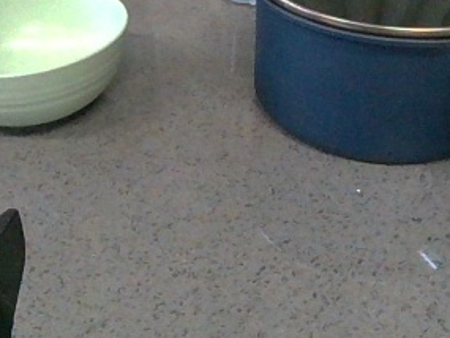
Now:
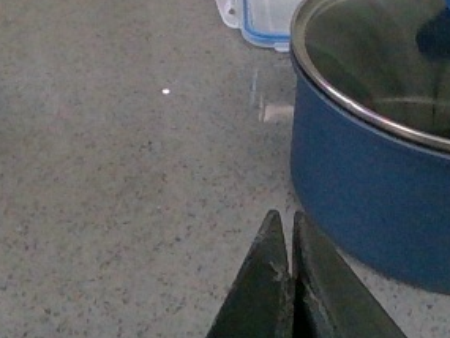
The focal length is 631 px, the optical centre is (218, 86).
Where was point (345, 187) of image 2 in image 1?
[289, 77]
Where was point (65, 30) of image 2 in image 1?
out of view
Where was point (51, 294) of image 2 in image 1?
[61, 162]
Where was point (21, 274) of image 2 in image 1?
[37, 150]
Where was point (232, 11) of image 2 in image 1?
out of view
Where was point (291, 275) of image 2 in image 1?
on the gripper
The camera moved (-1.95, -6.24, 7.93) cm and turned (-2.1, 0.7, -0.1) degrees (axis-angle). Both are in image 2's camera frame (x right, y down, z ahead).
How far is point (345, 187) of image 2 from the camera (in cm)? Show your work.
Match in image 1: (289, 77)
Lens distortion: small
With the camera's turn undone = (289, 77) rotated by (2.1, -0.7, 0.1) degrees = (281, 54)
Disparity in y = 54 - 187 = -133 px
Pixels from centre = 54 - 86 = -32 px
Depth = (focal length * move down - pixels from centre * move ahead) / disparity = (631 * (-6.24) - (-32) * 7.93) / (-133) = (-3937.44 - (-253.76)) / (-133) = -3683.68 / (-133) = 27.7 cm
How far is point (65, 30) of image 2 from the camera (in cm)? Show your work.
Match in image 1: out of view, so can't triangulate
Estimated depth ≈ 48.9 cm
